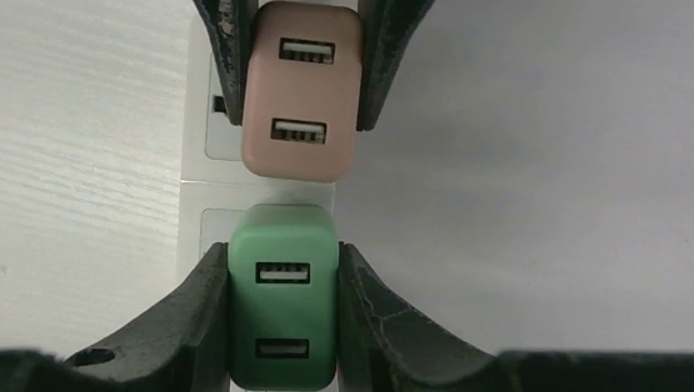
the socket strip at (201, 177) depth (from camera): 16.5 cm.
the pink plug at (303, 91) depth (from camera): 11.8 cm.
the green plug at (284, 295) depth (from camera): 12.1 cm.
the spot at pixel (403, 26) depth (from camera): 11.1 cm.
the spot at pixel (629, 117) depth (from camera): 20.7 cm.
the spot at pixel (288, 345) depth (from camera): 12.2 cm.
